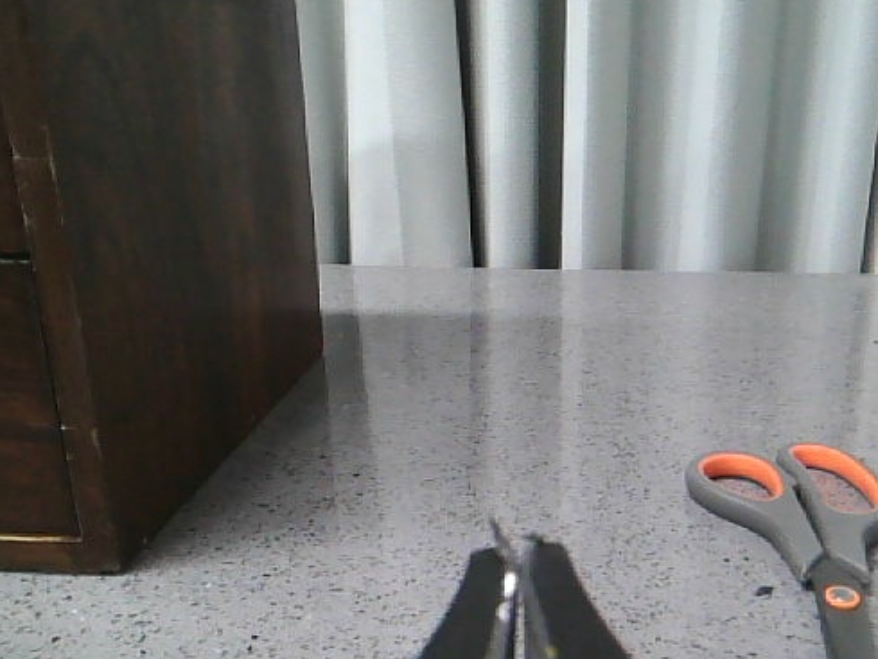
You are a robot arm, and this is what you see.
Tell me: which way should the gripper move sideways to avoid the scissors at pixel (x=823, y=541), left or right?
Left
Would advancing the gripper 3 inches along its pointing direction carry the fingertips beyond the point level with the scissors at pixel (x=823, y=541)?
No
